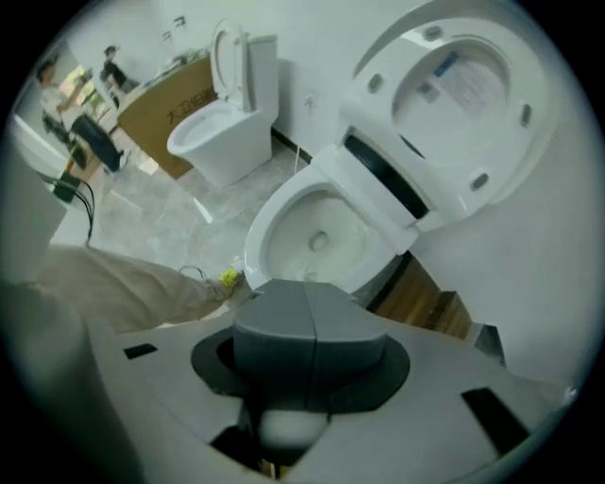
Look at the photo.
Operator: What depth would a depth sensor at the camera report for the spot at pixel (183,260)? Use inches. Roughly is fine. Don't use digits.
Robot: thirty inches
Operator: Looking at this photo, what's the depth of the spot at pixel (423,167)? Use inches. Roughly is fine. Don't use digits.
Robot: nine inches
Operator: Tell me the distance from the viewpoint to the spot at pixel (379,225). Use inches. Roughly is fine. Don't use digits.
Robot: fifteen inches
